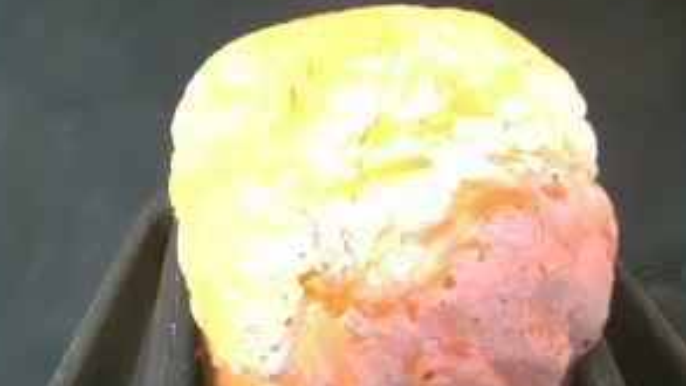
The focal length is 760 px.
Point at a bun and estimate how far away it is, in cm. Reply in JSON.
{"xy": [392, 235], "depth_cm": 7.5}
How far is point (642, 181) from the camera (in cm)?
19.5
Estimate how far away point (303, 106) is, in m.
0.084
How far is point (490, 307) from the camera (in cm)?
7.5
